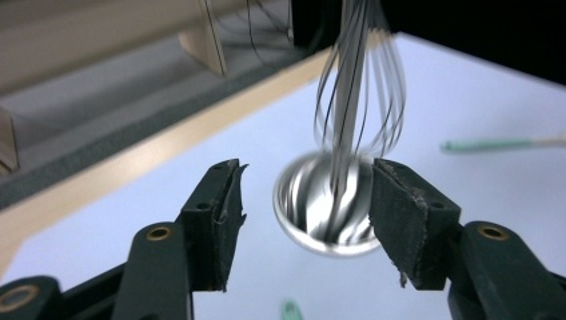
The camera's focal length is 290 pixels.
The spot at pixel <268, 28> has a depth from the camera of 217.9cm.
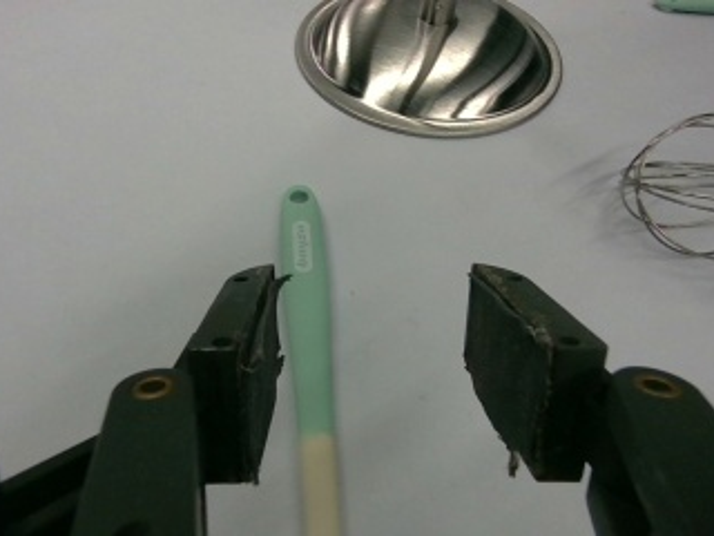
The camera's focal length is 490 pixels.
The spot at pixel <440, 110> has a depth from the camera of 24.2cm.
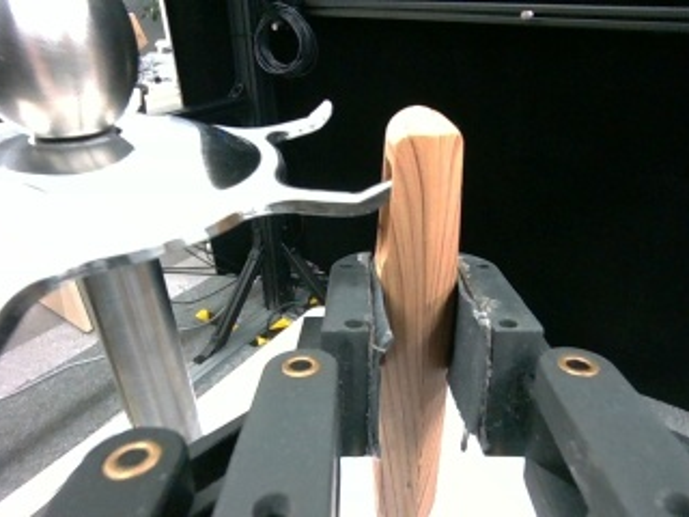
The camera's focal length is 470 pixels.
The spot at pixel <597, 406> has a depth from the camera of 5.9cm.
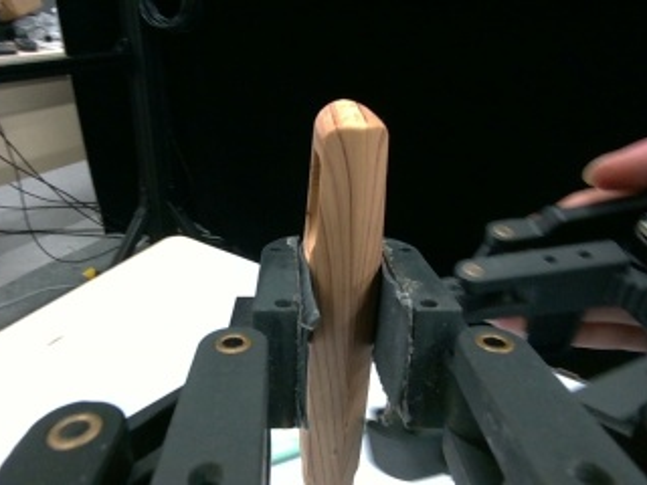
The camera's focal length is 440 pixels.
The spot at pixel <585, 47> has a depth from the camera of 86.9cm.
